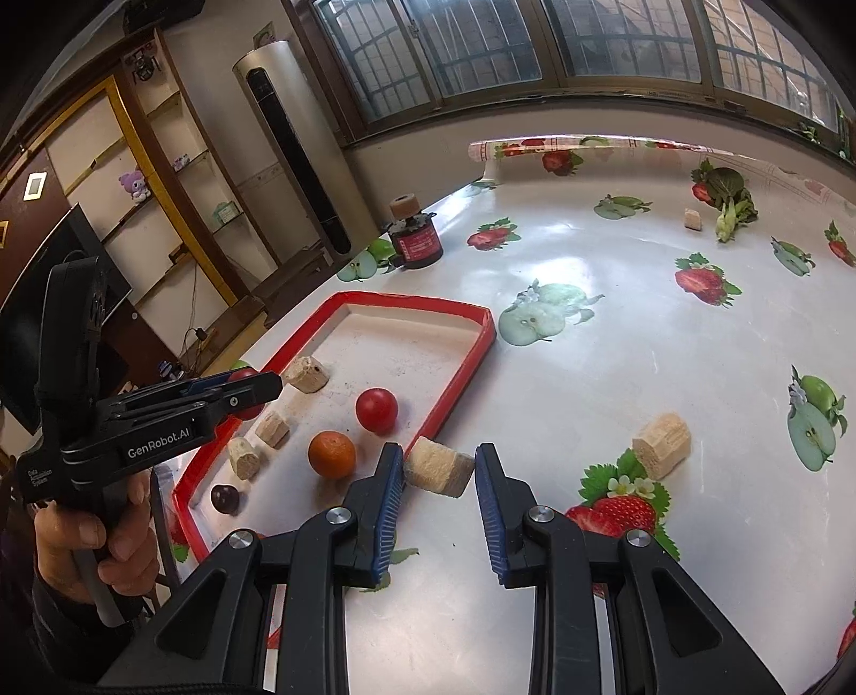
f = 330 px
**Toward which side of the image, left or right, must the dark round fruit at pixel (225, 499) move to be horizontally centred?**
right

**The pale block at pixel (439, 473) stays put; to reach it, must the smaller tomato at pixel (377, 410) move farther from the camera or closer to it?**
closer

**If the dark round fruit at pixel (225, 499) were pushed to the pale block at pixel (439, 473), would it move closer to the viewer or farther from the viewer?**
closer

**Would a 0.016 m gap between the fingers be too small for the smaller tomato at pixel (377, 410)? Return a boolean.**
True

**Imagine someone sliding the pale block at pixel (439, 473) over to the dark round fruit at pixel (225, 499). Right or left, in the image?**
left

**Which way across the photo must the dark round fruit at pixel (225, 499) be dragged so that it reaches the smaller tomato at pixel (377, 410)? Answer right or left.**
right

